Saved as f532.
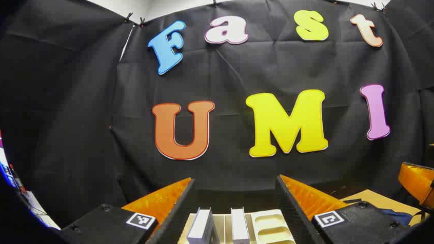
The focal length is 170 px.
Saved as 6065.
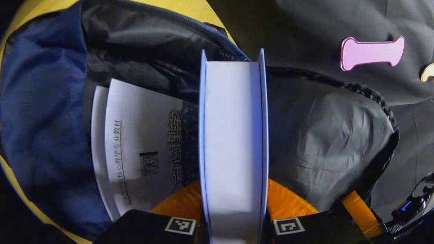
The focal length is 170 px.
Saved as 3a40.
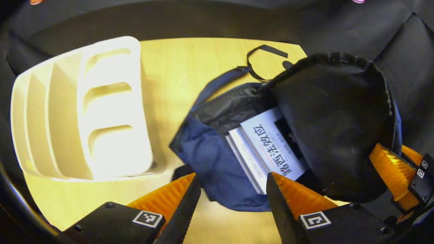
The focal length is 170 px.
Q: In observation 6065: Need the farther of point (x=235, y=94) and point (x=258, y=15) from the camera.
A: point (x=258, y=15)
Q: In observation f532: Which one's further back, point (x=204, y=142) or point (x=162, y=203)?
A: point (x=204, y=142)
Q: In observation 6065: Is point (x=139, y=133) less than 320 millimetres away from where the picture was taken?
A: yes
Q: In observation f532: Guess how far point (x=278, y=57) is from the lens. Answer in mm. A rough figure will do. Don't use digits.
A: six hundred twenty-five millimetres
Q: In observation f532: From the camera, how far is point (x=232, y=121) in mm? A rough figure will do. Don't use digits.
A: six hundred forty millimetres
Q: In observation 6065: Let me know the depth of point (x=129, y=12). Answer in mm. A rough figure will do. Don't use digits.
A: ninety-three millimetres
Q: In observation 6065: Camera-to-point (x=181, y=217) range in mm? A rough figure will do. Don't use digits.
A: eighty-one millimetres
